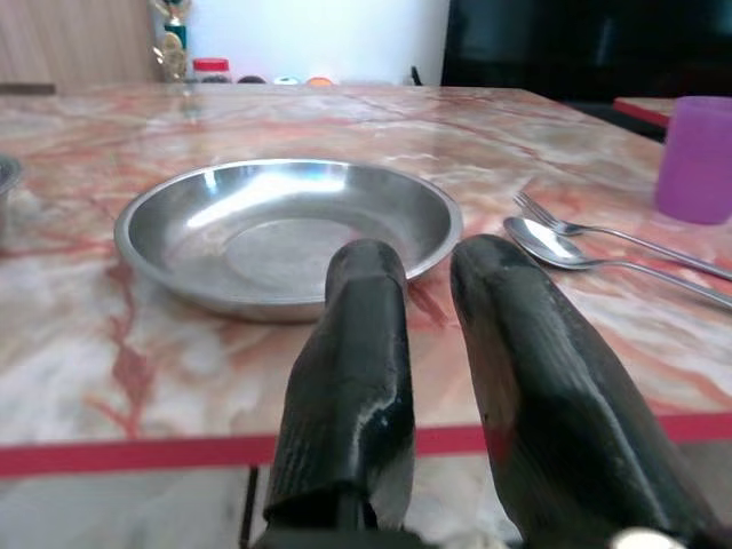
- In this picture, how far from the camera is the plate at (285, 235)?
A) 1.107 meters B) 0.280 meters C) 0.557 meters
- B
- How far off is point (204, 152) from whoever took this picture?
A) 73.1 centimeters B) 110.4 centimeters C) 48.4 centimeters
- C
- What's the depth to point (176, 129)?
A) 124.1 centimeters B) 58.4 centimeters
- B
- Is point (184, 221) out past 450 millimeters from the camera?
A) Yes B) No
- B
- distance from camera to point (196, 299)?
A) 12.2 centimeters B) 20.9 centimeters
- B
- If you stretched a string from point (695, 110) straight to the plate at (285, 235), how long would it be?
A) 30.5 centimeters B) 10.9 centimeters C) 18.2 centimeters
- A
